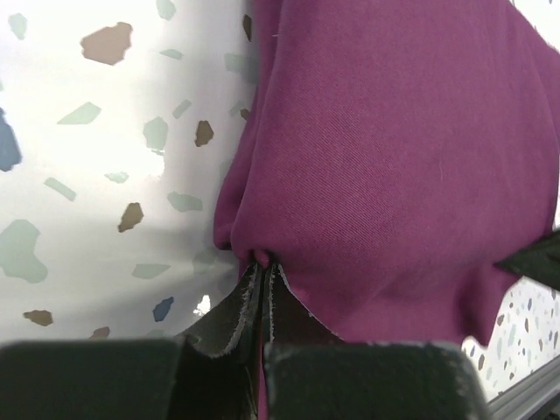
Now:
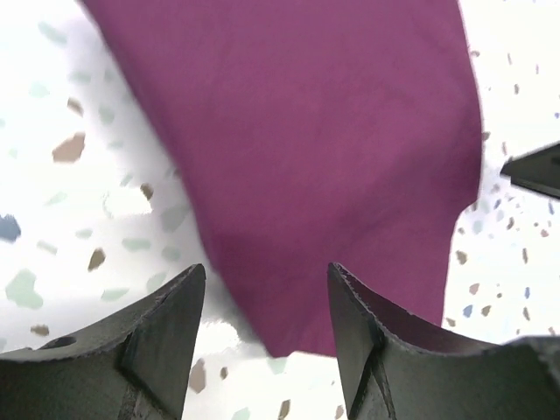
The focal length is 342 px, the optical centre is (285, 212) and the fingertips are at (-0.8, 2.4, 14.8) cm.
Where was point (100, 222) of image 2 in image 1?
[141, 164]
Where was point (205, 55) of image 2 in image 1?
out of view
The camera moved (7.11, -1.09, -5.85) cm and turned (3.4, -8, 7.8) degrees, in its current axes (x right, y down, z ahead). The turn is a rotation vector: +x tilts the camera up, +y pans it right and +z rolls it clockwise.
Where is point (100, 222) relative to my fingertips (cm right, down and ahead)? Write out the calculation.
Same point in image 1: (141, 164)
Lens distortion: small
Without the rotation = (141, 164) rotated by (-3.4, 8, -7.8) degrees = (191, 202)
Shift in x = 191 - 100 = 91 px
Pixels from centre = 191 - 285 = -94 px
Depth = (focal length * move right - pixels from centre * move ahead) / shift = (342 * 7.11 - (-94) * (-5.85)) / 91 = (2431.62 - 549.9) / 91 = 1881.72 / 91 = 20.7 cm
Right of the camera = (x - centre x) * depth / focal length = (100 - 285) * 20.7 / 342 = -11.2 cm
Down from the camera = (y - centre y) * depth / focal length = (222 - 212) * 20.7 / 342 = 0.6 cm
Offset = (right, down, depth) - fingertips = (-11.2, 0.6, 20.7) - (-0.8, 2.4, 14.8) = (-10.4, -1.8, 5.9) cm
Would closing now pinch that exact spot? no
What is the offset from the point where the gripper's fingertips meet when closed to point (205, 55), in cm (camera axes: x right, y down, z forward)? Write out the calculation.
Same point in image 1: out of view, so can't triangulate
Depth ~ 17.7 cm
Right of the camera = (x - centre x) * depth / focal length = (205 - 285) * 17.7 / 342 = -4.1 cm
Down from the camera = (y - centre y) * depth / focal length = (55 - 212) * 17.7 / 342 = -8.1 cm
Offset = (right, down, depth) - fingertips = (-4.1, -8.1, 17.7) - (-0.8, 2.4, 14.8) = (-3.3, -10.5, 2.9) cm
Would closing now pinch that exact spot? no
